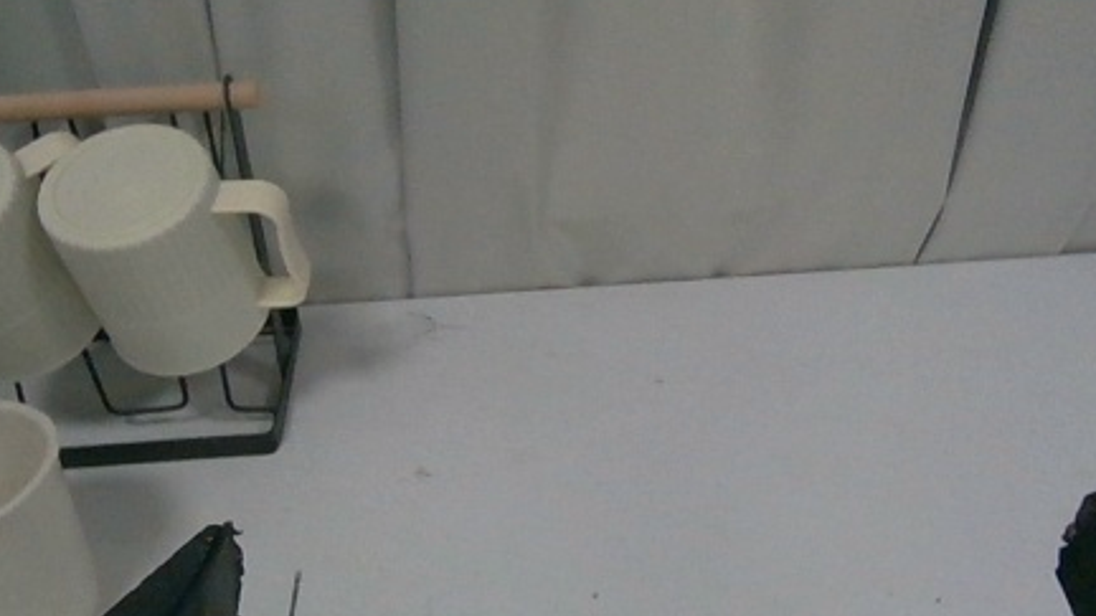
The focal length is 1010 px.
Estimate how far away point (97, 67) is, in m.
0.536
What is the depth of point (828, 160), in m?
0.621
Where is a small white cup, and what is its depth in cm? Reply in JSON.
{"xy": [148, 229], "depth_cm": 42.5}
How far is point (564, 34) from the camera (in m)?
0.555
